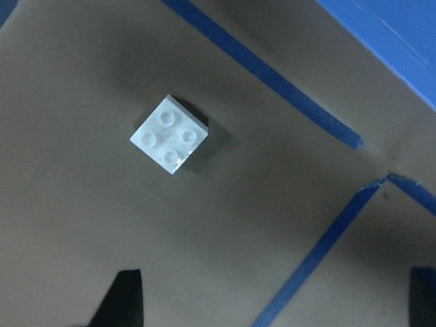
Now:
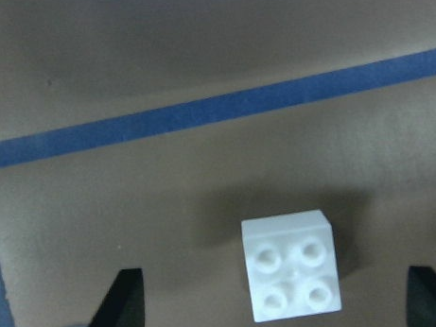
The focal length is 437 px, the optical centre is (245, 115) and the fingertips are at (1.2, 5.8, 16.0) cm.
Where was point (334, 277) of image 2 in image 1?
[184, 157]
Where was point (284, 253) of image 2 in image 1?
[175, 124]
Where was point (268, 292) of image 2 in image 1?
[149, 132]
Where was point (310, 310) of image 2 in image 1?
[159, 160]
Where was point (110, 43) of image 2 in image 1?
out of view
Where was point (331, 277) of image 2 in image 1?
[183, 156]
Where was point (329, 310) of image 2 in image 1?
[166, 169]
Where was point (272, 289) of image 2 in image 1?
[153, 133]
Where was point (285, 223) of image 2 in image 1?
[191, 116]
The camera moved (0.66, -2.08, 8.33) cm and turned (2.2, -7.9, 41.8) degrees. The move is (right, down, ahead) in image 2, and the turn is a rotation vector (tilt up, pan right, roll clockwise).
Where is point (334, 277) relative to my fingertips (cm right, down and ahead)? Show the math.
Match in image 1: (184, 157)
Lens distortion: small
With the camera's turn undone = (184, 157) rotated by (-2.2, 7.9, -41.8) degrees = (289, 181)
Disparity in y = 181 - 277 = -96 px
Pixels from centre = 181 - 115 = 66 px
Depth = (focal length * move down - pixels from centre * move ahead) / disparity = (437 * (-2.08) - 66 * 8.33) / (-96) = (-908.96 - 549.78) / (-96) = -1458.74 / (-96) = 15.2 cm
Right of the camera = (x - centre x) * depth / focal length = (334 - 245) * 15.2 / 437 = 3.1 cm
Down from the camera = (y - centre y) * depth / focal length = (277 - 115) * 15.2 / 437 = 5.6 cm
Offset = (right, down, depth) - fingertips = (3.1, 5.6, 15.2) - (1.2, 5.8, 16.0) = (1.9, -0.2, -0.8) cm
Would the fingertips close on that exact spot? yes
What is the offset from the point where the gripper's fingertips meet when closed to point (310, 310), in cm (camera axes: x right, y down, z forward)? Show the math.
Match in image 1: (159, 160)
Lens distortion: small
With the camera's turn undone = (159, 160) rotated by (-2.2, 7.9, -41.8) degrees = (272, 200)
Disparity in y = 200 - 310 = -110 px
Pixels from centre = 200 - 115 = 85 px
Depth = (focal length * move down - pixels from centre * move ahead) / disparity = (437 * (-2.08) - 85 * 8.33) / (-110) = (-908.96 - 708.05) / (-110) = -1617.01 / (-110) = 14.7 cm
Right of the camera = (x - centre x) * depth / focal length = (310 - 245) * 14.7 / 437 = 2.2 cm
Down from the camera = (y - centre y) * depth / focal length = (310 - 115) * 14.7 / 437 = 6.6 cm
Offset = (right, down, depth) - fingertips = (2.2, 6.6, 14.7) - (1.2, 5.8, 16.0) = (1.0, 0.8, -1.3) cm
Would the fingertips close on that exact spot? yes
